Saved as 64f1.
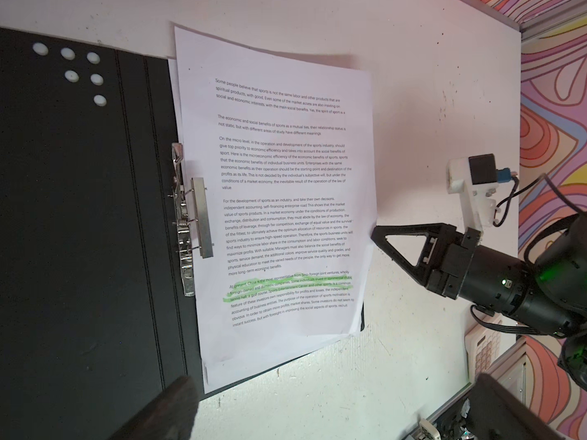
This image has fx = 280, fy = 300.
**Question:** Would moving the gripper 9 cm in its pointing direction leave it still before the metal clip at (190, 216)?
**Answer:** Yes

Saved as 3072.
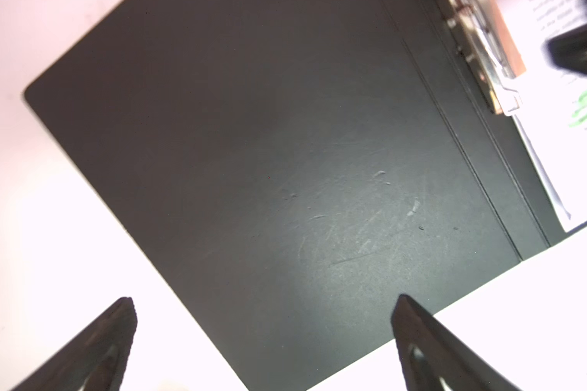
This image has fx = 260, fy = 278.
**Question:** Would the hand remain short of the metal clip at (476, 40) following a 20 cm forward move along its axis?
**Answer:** No

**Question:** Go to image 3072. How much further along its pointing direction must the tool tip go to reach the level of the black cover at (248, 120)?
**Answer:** 11.5 cm

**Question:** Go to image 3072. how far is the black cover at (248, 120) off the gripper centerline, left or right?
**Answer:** 0.6 cm to the left

